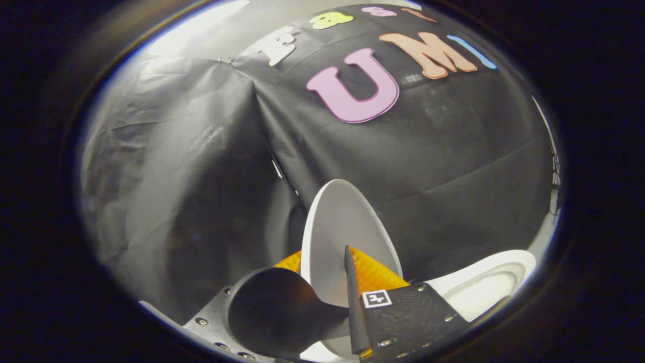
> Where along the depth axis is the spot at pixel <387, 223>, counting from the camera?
569 mm
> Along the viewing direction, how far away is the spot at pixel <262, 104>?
587 mm
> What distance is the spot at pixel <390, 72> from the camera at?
418 mm
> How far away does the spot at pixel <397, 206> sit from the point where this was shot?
543 mm
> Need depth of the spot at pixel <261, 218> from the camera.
401 mm
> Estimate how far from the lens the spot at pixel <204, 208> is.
272 mm
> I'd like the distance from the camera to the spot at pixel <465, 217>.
430 mm
